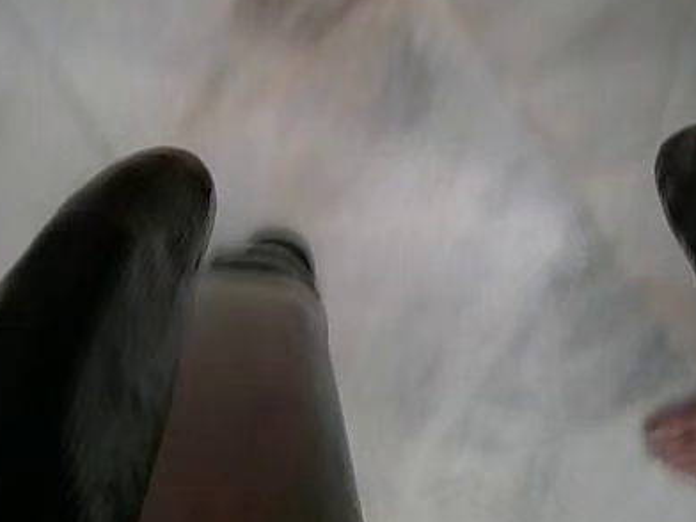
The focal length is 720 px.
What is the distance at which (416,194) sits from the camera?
24.77 inches

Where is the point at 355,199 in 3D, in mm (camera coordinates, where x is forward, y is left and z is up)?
(628, -7, 54)

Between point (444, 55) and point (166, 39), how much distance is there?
0.792 ft

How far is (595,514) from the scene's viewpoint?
69.4cm

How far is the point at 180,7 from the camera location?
0.602 meters

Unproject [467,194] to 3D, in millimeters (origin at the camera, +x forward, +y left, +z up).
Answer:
(632, -106, 59)

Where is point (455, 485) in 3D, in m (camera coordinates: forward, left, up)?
(0.680, -0.099, -0.206)

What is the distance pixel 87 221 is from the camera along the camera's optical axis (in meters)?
0.076

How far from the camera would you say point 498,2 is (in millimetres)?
607

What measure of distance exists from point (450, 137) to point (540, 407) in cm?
26.2

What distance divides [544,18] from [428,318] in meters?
0.282

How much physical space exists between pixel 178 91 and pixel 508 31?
0.955 feet

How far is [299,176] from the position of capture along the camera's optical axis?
624 millimetres

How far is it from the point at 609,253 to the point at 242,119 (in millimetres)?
349

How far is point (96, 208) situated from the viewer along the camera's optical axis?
0.078 meters

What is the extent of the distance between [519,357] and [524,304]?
5.0 centimetres

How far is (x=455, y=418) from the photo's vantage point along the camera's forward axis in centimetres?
66.9

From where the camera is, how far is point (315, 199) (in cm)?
62.7
